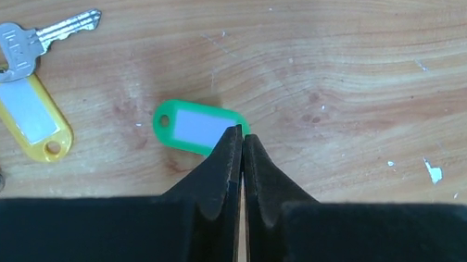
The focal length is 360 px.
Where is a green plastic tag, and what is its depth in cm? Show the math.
Location: (192, 126)
Edge pixels: (195, 153), (205, 105)
Apparent size = sqrt((205 - 195)^2 + (153 - 105)^2) = 49 px
True size: about 2.3 cm
Depth = focal length * true size / apparent size = 360 * 2.3 / 49 = 16.9 cm
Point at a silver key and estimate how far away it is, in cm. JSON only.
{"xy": [23, 42], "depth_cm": 15.8}
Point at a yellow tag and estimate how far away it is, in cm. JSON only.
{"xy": [29, 116], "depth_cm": 16.2}
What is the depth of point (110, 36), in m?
0.166
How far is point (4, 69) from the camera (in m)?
0.156
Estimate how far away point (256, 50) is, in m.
0.177
